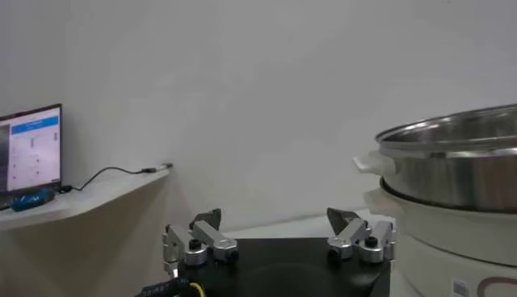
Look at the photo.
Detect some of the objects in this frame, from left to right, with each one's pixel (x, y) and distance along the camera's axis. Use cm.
- blue plastic object: [39, 198]; 51.2 cm
- white wall shelf: [73, 203]; 47.8 cm
- white electric cooker: [448, 184]; 27.9 cm
- metal steamer pot: [467, 161]; 26.0 cm

